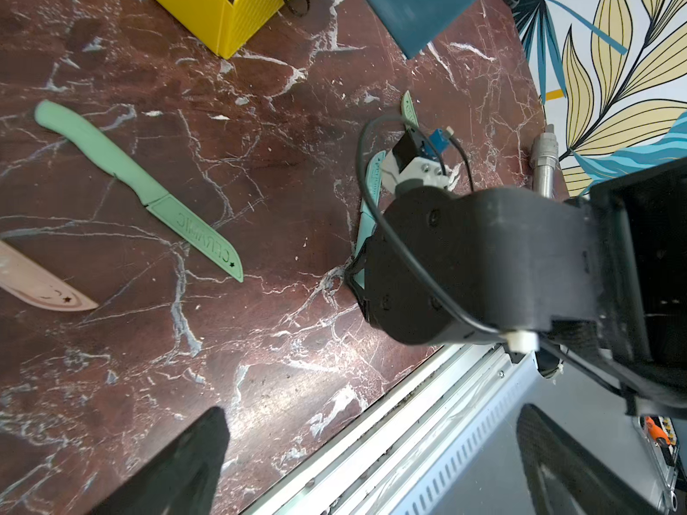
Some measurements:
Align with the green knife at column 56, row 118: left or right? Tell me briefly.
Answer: I'm going with left.
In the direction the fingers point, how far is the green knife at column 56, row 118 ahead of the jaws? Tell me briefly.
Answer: Roughly 0.156 m.
